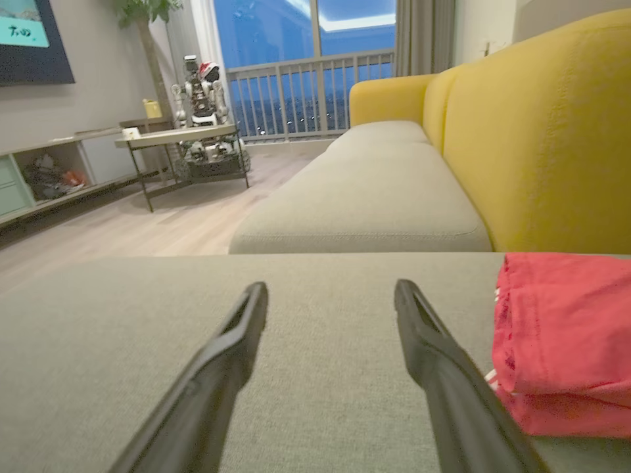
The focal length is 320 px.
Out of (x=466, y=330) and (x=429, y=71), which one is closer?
(x=466, y=330)

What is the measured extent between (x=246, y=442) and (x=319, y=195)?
0.631 m

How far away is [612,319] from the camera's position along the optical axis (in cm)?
19.9

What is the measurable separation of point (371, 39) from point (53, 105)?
2.757 m

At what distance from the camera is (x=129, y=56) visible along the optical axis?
2942mm

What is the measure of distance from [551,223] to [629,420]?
0.400 m

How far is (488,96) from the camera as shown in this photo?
0.734 meters

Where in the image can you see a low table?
[181,140]

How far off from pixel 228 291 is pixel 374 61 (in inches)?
132.02

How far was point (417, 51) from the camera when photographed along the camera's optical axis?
2916mm

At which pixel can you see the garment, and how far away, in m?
(615,341), 0.187 m

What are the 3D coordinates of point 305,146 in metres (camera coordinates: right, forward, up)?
(-0.106, 3.485, 0.964)

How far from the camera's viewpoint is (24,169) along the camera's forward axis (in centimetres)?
215.0

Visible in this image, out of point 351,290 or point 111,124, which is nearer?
point 351,290

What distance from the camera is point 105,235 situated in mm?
1806

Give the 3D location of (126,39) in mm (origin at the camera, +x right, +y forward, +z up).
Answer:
(-1704, 2912, 1783)

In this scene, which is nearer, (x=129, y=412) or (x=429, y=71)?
(x=129, y=412)

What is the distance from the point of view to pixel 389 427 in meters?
0.219

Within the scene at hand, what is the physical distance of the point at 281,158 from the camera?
10.505 feet
